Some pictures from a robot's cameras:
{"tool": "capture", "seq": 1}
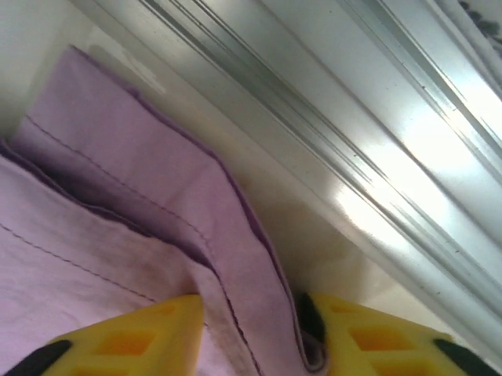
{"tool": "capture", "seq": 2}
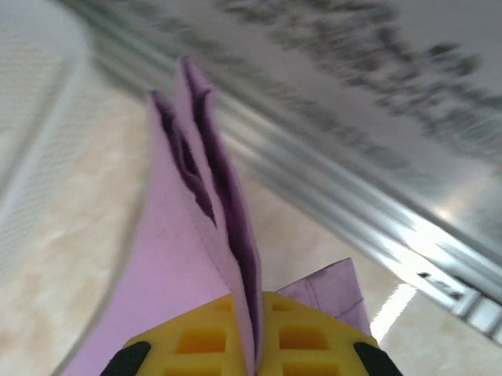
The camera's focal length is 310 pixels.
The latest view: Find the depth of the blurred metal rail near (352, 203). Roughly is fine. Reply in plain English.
It's roughly 13 inches from the lens.
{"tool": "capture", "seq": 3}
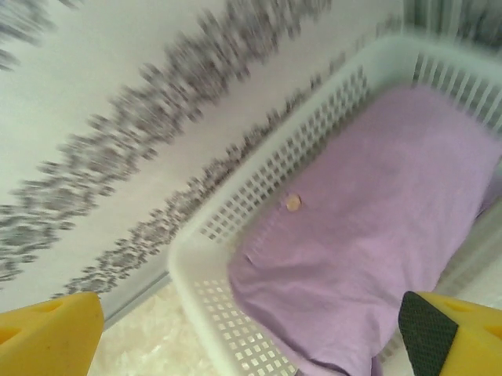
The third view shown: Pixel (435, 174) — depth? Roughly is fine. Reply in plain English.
Somewhere near 10 inches.
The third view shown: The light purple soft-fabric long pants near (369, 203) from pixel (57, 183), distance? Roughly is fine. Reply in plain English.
About 11 inches apart.
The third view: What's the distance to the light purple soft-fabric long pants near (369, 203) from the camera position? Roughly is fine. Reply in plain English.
Close to 10 inches.
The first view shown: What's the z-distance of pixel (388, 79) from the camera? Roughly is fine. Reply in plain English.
Somewhere near 3 inches.
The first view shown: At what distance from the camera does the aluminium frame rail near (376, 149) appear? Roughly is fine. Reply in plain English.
That's 3 inches.
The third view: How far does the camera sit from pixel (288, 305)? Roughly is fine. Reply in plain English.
About 9 inches.
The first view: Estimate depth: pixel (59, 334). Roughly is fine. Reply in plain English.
Approximately 4 inches.
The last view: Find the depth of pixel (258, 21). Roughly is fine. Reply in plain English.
Roughly 10 inches.
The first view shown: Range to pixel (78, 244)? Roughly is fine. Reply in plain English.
3 inches.
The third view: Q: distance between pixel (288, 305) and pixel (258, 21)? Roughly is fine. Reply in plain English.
Close to 9 inches.
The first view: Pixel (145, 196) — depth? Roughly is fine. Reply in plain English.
I'd estimate 3 inches.
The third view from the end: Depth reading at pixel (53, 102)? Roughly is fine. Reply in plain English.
Looks like 3 inches.
